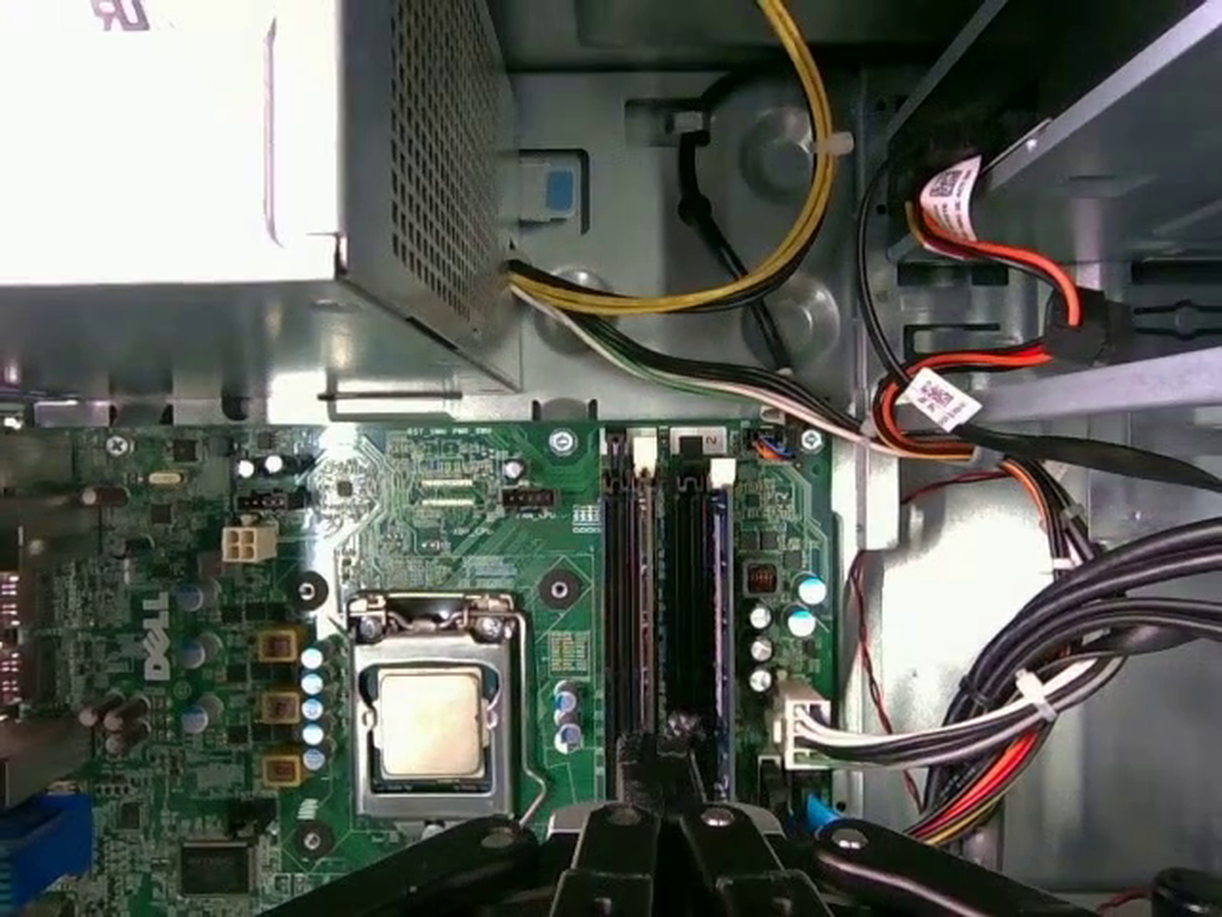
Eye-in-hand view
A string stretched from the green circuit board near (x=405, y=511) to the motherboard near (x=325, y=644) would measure 1.8 inches.
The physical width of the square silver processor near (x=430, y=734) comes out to 1.2 inches.
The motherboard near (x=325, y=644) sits 8.7 inches from the camera.
